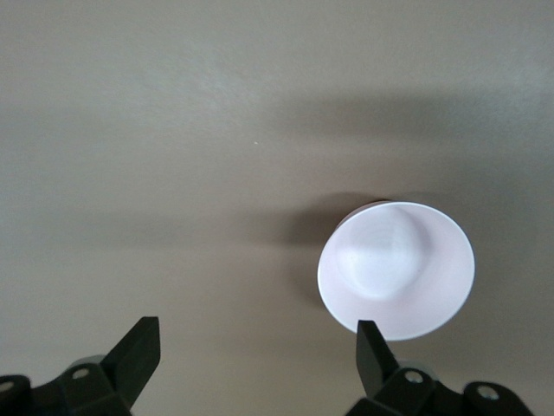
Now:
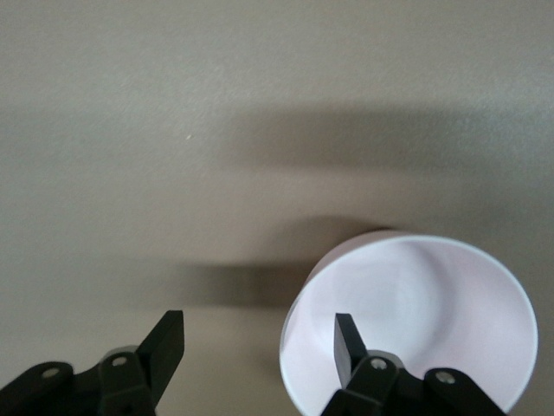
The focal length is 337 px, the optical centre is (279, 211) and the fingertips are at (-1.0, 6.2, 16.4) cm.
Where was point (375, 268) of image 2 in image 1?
[378, 225]
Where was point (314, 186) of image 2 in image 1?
[339, 159]
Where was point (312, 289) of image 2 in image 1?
[336, 238]
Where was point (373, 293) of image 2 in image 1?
[377, 242]
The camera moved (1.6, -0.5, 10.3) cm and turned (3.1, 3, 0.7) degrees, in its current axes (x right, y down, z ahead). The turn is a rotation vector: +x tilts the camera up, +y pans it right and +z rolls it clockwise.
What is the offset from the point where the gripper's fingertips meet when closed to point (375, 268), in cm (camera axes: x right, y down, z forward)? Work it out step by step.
Match in image 1: (378, 225)
Lens distortion: small
Without the rotation = (378, 225) rotated by (-3.1, -3, -0.7) degrees = (360, 242)
Parallax in y = 242 − 268 = -26 px
Pixels from centre = 242 − 211 = 31 px
Depth = (focal length × move down − pixels from centre × move ahead) / parallax = (337 × (-0.5) − 31 × 10.3) / (-26) = (-168.5 − 319.3) / (-26) = -487.8 / (-26) = 18.8 cm
Right of the camera = (x − centre x) × depth / focal length = (375 − 279) × 18.8 / 337 = 5.4 cm
Down from the camera = (y − centre y) × depth / focal length = (268 − 211) × 18.8 / 337 = 3.2 cm
Offset = (right, down, depth) − fingertips = (5.4, 3.2, 18.8) − (-1.0, 6.2, 16.4) = (6.4, -3.0, 2.4) cm
Between the fingers? no
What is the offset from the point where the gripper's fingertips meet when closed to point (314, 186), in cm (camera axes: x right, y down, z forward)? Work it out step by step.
Match in image 1: (339, 159)
Lens distortion: small
Without the rotation = (339, 159) rotated by (-3.1, -3, -0.7) degrees = (320, 177)
Parallax in y = 177 − 186 = -9 px, too small to triangulate
Depth by eye ≈ 18.1 cm
Right of the camera = (x − centre x) × depth / focal length = (314 − 279) × 18.1 / 337 = 1.9 cm
Down from the camera = (y − centre y) × depth / focal length = (186 − 211) × 18.1 / 337 = -1.3 cm
Offset = (right, down, depth) − fingertips = (1.9, -1.3, 18.1) − (-1.0, 6.2, 16.4) = (2.9, -7.5, 1.7) cm
Between the fingers? no
